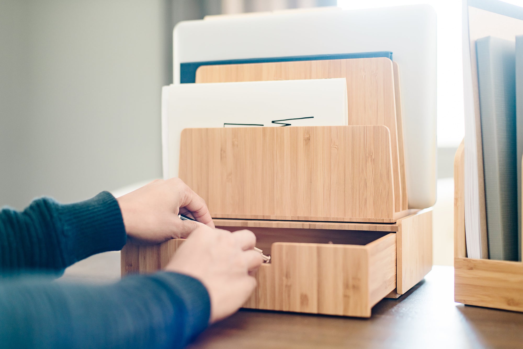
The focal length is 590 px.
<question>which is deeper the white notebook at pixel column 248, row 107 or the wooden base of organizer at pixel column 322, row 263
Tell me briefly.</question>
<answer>the white notebook</answer>
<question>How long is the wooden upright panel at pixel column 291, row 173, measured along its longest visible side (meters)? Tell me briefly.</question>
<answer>Maybe 0.241 metres.</answer>
